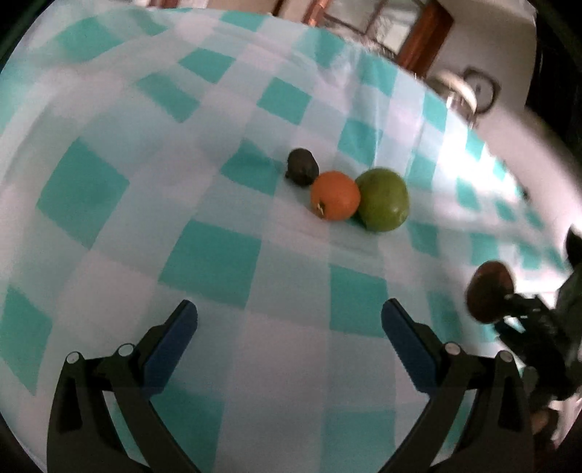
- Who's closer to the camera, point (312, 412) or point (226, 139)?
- That would be point (312, 412).
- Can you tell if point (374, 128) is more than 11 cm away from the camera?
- Yes.
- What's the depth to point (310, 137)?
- 24.2 cm.
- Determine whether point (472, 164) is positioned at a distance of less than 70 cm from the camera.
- Yes.
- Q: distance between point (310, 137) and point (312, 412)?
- Best guess: 25.9 cm.
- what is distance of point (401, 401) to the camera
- Roughly 10.9 cm.
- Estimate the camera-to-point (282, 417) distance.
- 8.9 cm, roughly.
